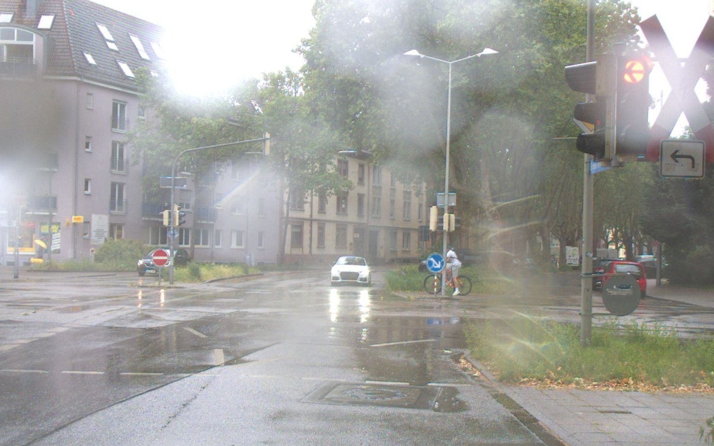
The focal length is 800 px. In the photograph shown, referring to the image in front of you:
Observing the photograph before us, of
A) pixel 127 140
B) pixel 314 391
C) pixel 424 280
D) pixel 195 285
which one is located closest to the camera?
pixel 314 391

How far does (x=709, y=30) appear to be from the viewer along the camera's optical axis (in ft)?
23.4

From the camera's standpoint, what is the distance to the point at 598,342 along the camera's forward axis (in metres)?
11.5

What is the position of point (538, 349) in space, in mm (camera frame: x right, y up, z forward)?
(2319, -1540, 10131)

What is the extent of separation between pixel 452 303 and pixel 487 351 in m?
16.5

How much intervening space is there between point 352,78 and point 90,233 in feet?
90.7

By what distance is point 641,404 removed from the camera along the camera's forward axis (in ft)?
26.3

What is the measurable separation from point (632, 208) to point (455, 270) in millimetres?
23176

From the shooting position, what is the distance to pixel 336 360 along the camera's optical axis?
10477 mm

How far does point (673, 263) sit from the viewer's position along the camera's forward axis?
4560 centimetres

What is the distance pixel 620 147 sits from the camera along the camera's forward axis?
7.19 m

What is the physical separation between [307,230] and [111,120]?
84.1ft

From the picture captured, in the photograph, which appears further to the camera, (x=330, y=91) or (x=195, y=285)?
(x=330, y=91)

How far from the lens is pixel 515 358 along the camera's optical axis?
946cm

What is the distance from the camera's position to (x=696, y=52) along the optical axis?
712 cm

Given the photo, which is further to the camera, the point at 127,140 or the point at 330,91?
the point at 127,140

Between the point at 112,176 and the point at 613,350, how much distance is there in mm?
49311

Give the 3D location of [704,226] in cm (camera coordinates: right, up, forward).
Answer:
(1728, -17, 3976)

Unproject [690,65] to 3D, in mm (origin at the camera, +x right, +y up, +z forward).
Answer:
(2952, 1329, 7127)

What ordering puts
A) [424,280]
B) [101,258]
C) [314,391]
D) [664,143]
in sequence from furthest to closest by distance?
[101,258] > [424,280] > [314,391] > [664,143]

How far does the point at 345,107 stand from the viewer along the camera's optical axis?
4187cm

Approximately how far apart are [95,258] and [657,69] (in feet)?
149
